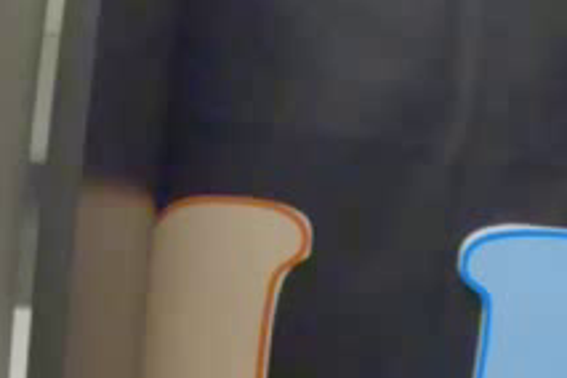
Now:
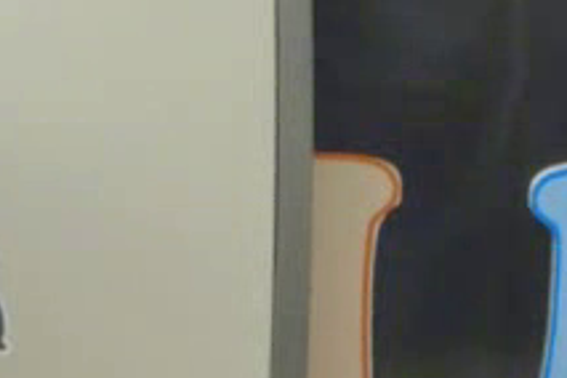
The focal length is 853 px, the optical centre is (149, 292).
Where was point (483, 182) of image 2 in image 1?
[408, 238]
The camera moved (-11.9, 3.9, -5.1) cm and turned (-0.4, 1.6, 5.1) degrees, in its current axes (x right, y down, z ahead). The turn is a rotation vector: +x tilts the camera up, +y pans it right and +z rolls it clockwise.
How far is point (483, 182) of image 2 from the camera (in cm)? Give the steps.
In image 1: (408, 238)
Lens distortion: too large to triangulate
Depth ≈ 74.0 cm
